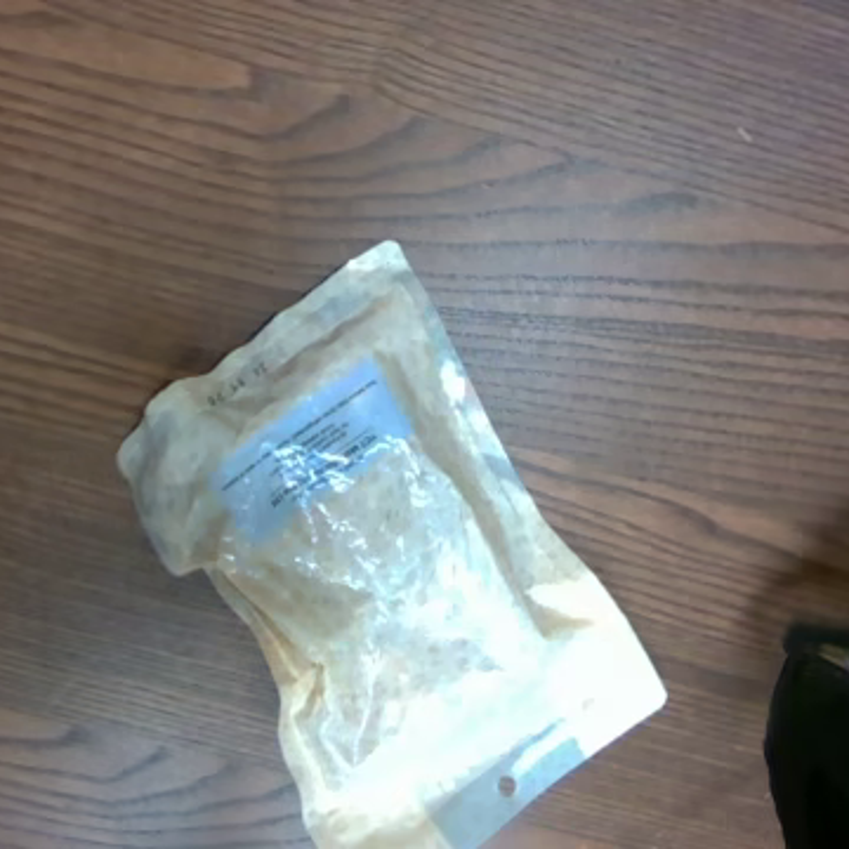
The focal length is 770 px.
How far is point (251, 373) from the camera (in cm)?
31.2
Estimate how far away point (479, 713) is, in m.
0.325
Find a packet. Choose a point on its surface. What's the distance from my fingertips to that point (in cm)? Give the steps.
Where the fingertips would meet: at (345, 699), depth ≈ 9.5 cm
Packet: at (314, 463), depth ≈ 28.6 cm
Forward = object depth − fingertip depth = 28.6 − 9.5 = 19.1 cm
Right of the fingertips ≈ -1.3 cm
Down from the fingertips ≈ -2.0 cm
Total distance = √(forward² + right² + down²) = √(19.1² + (-1.3)² + (-2.0)²) = 19.2 cm
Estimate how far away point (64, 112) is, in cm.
30.2
